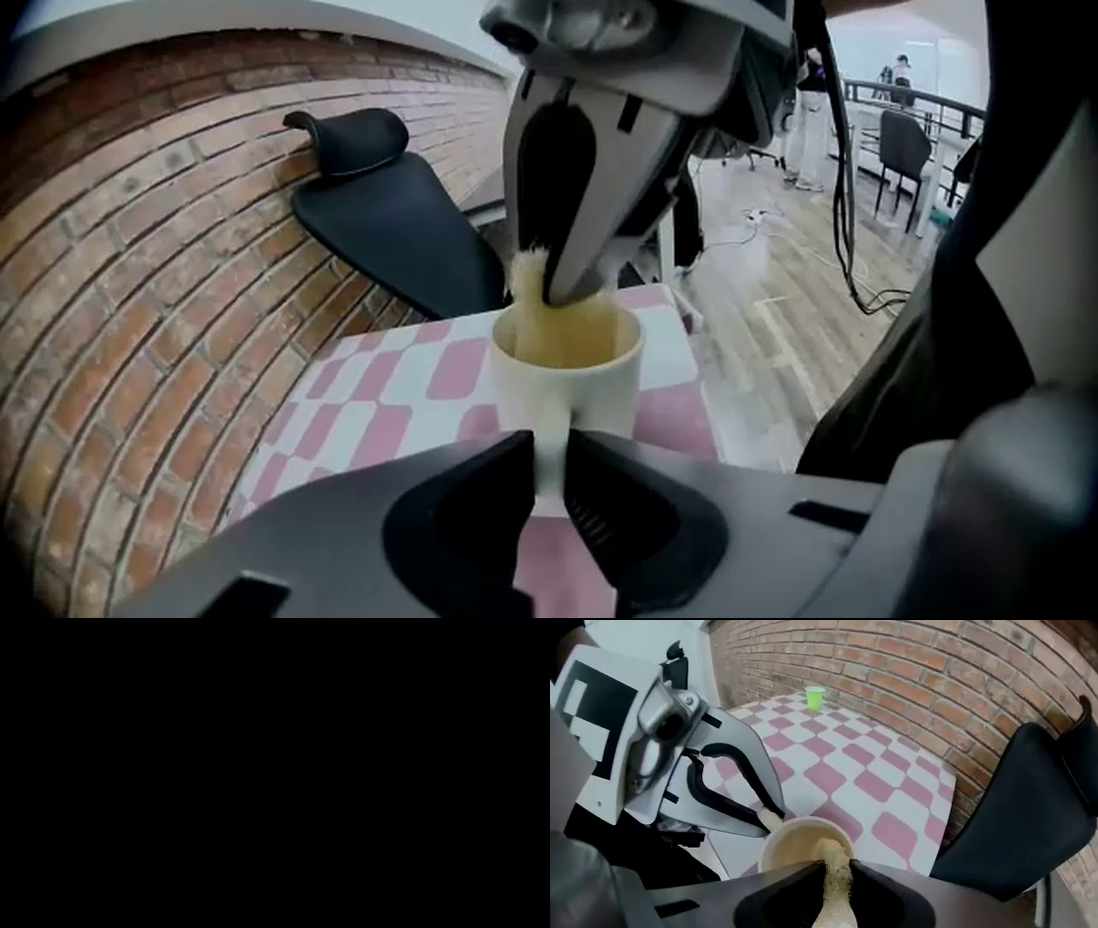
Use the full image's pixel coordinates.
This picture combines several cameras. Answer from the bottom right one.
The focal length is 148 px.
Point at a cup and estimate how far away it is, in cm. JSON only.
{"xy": [798, 840], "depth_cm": 13.3}
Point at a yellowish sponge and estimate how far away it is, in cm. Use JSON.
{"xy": [837, 893], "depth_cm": 8.1}
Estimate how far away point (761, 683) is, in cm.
91.9
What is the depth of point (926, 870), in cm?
21.6
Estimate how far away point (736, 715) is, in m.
0.469
